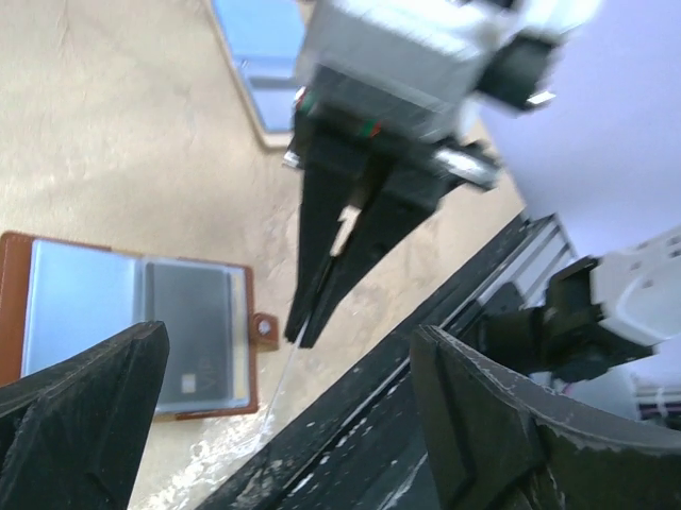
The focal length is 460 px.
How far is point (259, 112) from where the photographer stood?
37.8 centimetres

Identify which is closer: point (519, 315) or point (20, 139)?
point (20, 139)

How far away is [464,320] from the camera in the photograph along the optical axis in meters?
0.486

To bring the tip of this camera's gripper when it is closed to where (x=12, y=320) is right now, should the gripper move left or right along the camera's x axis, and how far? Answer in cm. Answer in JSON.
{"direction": "left", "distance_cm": 14.6}

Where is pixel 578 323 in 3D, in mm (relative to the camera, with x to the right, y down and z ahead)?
(188, 55, 373)

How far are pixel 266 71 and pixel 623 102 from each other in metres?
0.459

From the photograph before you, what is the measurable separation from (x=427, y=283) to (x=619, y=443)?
416 millimetres

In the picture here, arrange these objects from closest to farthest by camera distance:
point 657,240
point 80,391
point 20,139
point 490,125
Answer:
point 80,391 → point 20,139 → point 657,240 → point 490,125

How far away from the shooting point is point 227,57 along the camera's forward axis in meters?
0.385

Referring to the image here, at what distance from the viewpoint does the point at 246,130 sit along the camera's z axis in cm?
37.6

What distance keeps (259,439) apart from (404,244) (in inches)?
9.48

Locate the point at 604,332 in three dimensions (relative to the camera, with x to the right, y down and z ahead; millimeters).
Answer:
(200, 59, 358)

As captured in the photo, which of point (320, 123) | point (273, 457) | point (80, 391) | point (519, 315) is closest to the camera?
point (80, 391)

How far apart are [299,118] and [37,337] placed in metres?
0.174

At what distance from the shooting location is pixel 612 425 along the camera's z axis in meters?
0.074

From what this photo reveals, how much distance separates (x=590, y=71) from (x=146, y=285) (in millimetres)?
597

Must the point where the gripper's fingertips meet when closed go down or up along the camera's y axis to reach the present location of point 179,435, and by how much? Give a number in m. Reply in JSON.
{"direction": "down", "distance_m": 0.084}

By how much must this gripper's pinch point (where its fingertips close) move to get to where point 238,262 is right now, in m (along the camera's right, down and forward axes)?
(-0.058, -0.020, 0.187)

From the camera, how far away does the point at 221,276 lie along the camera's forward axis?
0.309 metres

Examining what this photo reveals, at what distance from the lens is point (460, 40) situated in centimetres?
10.5

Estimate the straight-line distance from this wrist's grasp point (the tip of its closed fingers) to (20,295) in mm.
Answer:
162

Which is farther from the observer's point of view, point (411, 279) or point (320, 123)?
point (411, 279)

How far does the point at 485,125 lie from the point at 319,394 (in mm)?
508

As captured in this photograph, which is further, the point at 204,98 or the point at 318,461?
the point at 204,98

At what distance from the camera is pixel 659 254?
334 mm

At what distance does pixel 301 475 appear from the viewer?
1.035ft

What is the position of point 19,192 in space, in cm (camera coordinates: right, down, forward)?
(-18.6, -3.6, 25.2)
